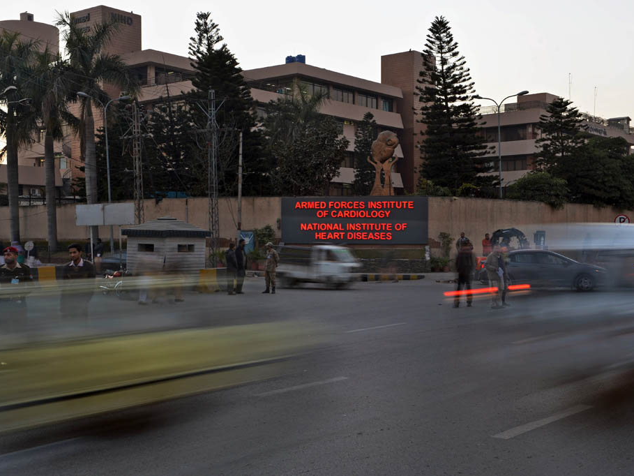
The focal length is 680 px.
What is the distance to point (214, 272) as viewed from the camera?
7617mm

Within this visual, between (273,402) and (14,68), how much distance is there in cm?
3960

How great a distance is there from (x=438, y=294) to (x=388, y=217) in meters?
14.5

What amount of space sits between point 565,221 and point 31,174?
52969mm

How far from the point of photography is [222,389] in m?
6.82

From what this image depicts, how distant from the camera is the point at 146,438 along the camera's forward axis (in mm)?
5869

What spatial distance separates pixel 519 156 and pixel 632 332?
210ft

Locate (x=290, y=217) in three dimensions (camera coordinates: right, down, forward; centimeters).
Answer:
(-144, -112, 3685)

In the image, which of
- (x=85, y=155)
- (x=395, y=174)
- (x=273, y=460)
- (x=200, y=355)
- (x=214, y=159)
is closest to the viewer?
(x=273, y=460)

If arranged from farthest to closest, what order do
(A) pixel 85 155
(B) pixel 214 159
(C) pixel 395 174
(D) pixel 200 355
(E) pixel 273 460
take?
(C) pixel 395 174 → (A) pixel 85 155 → (B) pixel 214 159 → (D) pixel 200 355 → (E) pixel 273 460

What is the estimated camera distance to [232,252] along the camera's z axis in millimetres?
21729

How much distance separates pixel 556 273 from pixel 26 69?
34157mm

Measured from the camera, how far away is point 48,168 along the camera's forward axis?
42.7 metres

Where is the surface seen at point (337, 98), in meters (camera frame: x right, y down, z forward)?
(2.04, -13.53, 65.93)

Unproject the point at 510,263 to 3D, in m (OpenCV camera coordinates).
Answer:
(5.70, 0.75, 19.96)

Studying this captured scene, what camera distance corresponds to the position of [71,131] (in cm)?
4669

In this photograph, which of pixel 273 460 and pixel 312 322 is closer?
pixel 273 460

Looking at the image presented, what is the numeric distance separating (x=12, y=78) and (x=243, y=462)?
42.4 meters

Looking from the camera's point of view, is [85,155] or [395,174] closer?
[85,155]

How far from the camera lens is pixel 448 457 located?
5.26m

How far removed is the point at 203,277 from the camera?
6965 mm

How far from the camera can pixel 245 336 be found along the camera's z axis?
6.64 m
